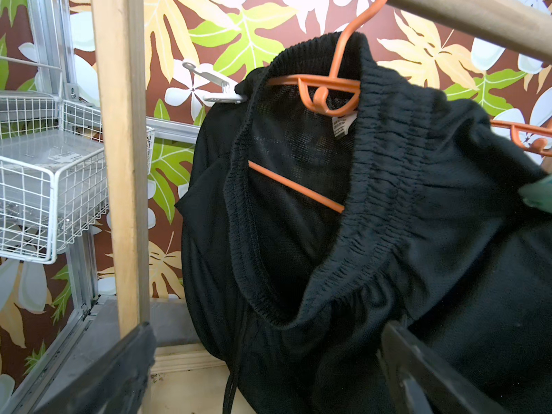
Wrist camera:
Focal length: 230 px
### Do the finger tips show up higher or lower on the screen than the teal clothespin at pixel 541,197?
The finger tips are lower in the camera image.

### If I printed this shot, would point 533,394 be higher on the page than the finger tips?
No.

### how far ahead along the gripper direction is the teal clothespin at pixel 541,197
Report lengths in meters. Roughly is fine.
About 0.04 m, forward only.

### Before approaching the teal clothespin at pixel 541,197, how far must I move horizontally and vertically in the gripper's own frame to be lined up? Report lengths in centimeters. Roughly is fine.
The gripper should go 14 cm right and 4 cm up.

